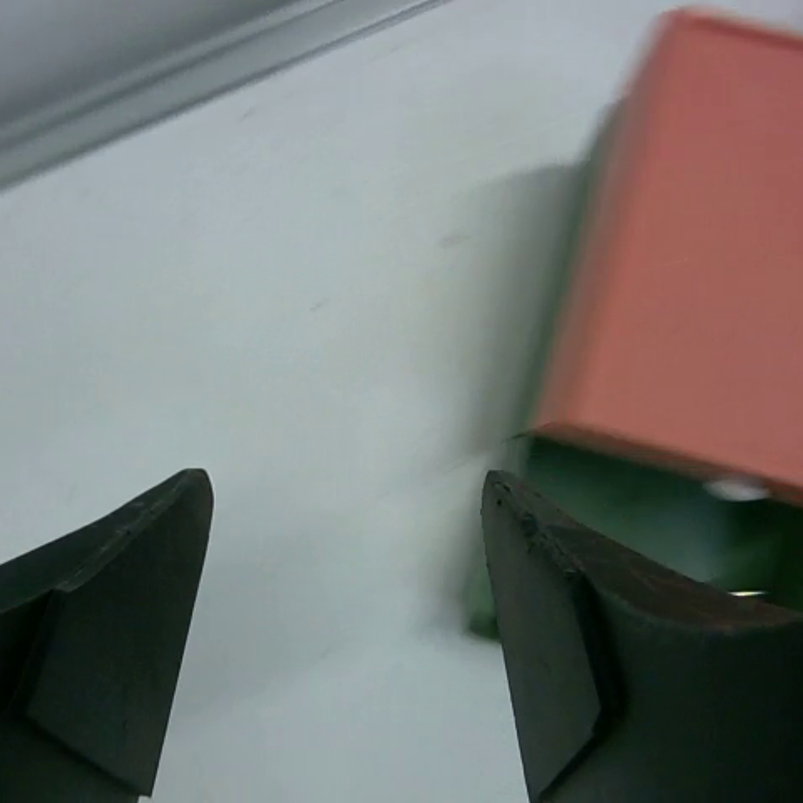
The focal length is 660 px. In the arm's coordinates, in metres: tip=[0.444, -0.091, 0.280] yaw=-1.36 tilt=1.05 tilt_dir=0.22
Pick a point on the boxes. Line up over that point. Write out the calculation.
Boxes: pixel (740, 251)
Going straight down, the gripper lands at: (372, 504)
Error right in the picture ≈ 0.169 m
Error up in the picture ≈ 0.108 m
Picture right, in the arm's axes = (cos(yaw), sin(yaw)) = (cos(-1.36), sin(-1.36)) = (0.209, -0.978)
Picture up, in the arm's axes = (-sin(yaw), cos(yaw)) = (0.978, 0.209)
Move = error right × picture right + error up × picture up = 0.169 × (0.209, -0.978) + 0.108 × (0.978, 0.209) = (0.141, -0.143) m
Target = tip + move = (0.444, -0.091) + (0.141, -0.143) = (0.585, -0.234) m
Length of the move = √(0.141² + (-0.143)²) = 0.201 m
Already lined up (within 0.02 m)? 0.201 ≥ 0.02, so no
